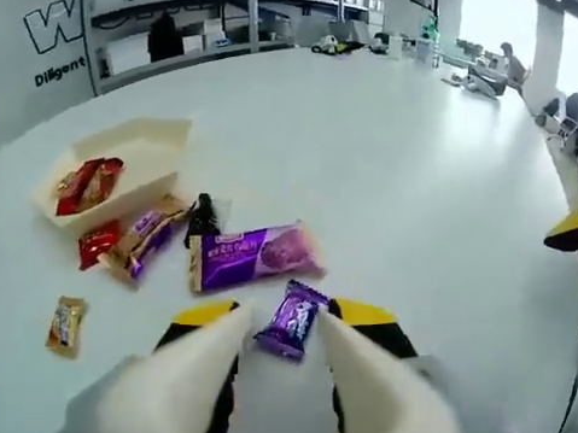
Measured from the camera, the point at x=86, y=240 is 15.5 centimeters away.
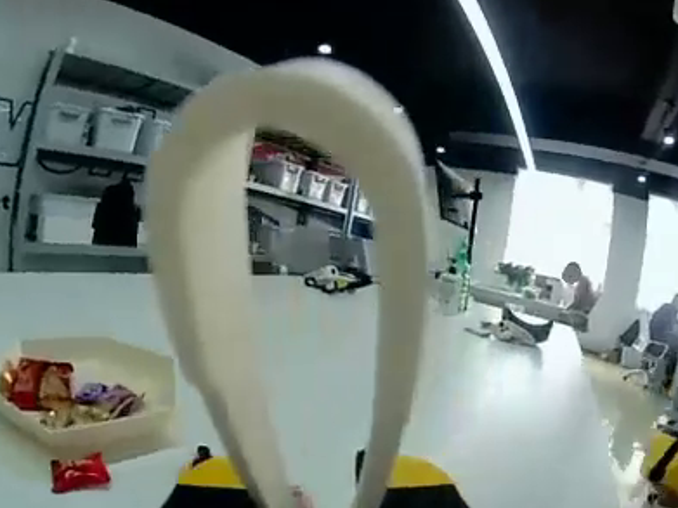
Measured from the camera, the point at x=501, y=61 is 233.1 centimeters away.
